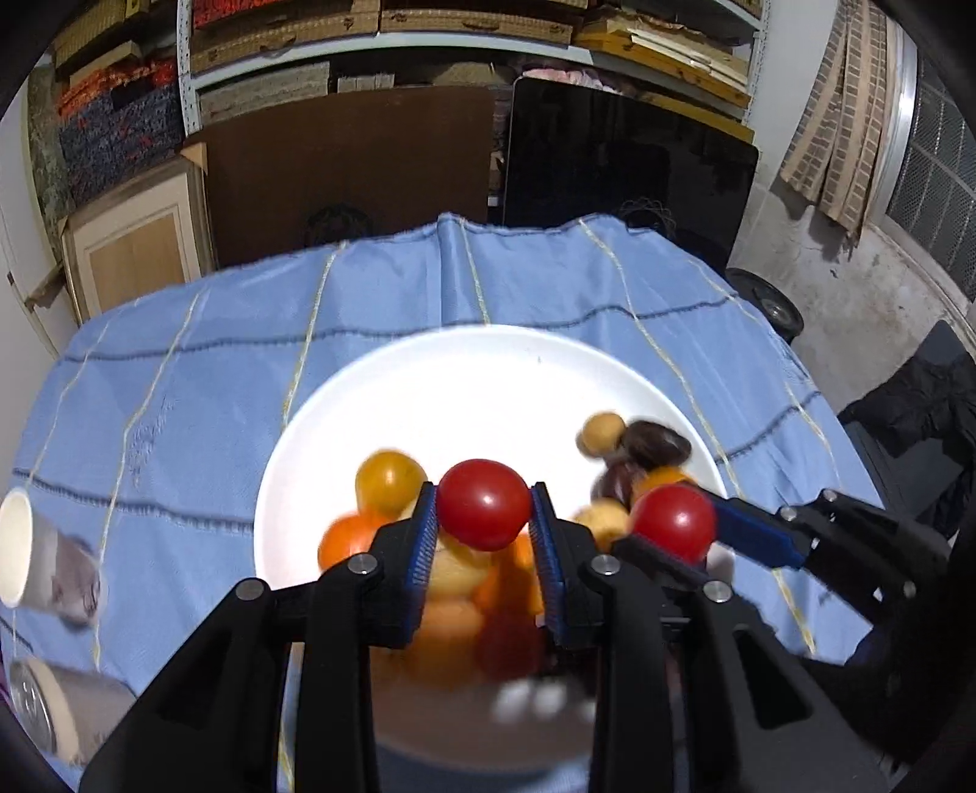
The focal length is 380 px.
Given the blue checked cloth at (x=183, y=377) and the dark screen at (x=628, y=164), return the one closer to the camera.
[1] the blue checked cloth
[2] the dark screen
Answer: 1
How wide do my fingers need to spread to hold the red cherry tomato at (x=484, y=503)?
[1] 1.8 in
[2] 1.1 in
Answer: 2
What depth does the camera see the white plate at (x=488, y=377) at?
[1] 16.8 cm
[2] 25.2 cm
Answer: 2
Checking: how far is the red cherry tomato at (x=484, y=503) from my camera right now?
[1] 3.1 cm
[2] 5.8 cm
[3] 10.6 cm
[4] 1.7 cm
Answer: 3
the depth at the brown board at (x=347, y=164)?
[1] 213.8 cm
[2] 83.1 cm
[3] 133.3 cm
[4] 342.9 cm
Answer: 2
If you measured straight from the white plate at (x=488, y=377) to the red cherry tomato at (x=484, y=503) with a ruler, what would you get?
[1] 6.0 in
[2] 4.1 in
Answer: 1
